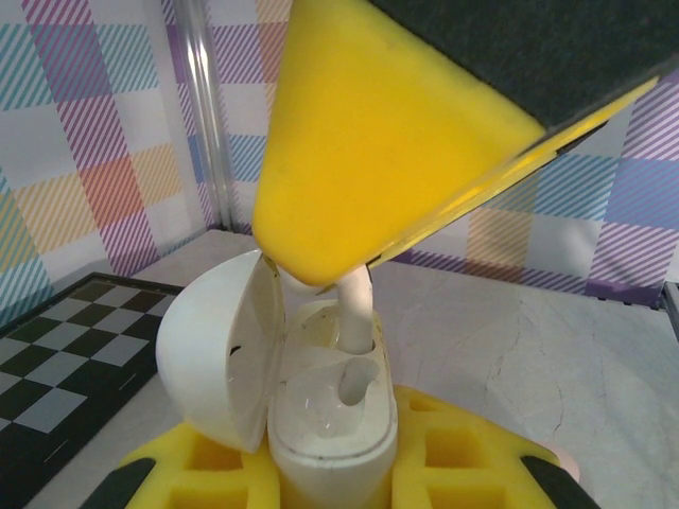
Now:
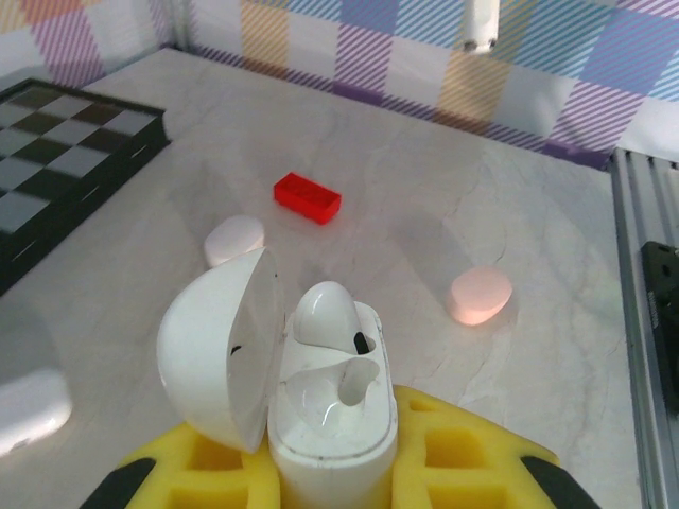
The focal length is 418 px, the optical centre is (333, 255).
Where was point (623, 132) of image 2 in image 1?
[667, 266]
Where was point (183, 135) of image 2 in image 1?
hidden
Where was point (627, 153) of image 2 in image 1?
[677, 286]
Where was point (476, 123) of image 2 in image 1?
[509, 269]
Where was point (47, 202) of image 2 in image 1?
[85, 396]
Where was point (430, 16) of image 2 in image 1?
hidden
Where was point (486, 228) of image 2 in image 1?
[536, 389]
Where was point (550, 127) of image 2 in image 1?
[587, 267]
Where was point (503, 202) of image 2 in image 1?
[550, 356]
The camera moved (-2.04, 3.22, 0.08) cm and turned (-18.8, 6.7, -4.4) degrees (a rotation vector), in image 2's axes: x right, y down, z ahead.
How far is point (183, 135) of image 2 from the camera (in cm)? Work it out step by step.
Same point in image 1: hidden, so can't triangulate
Estimated depth ~ 51.5 cm
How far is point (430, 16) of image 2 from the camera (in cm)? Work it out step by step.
Same point in image 1: hidden, so can't triangulate
Estimated depth ~ 58.1 cm
